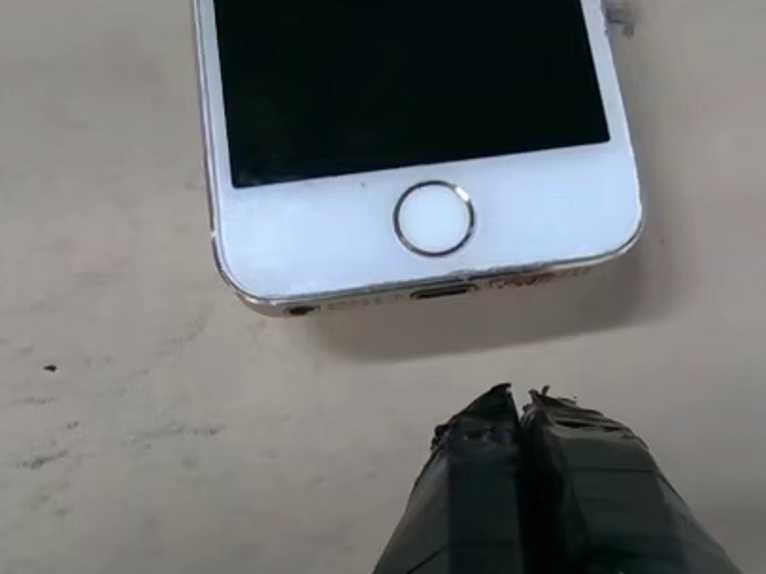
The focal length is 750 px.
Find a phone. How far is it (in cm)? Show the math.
Position in the image: (417, 131)
Edges: (203, 118), (617, 82)
Size in the image = sqrt((617 - 203)^2 + (118 - 82)^2) = 416 px
True size: about 6.2 cm
Depth = focal length * true size / size in the image = 750 * 6.2 / 416 = 11.2 cm
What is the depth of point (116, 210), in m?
0.11
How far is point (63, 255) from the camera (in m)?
0.11
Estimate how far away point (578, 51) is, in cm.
11.3
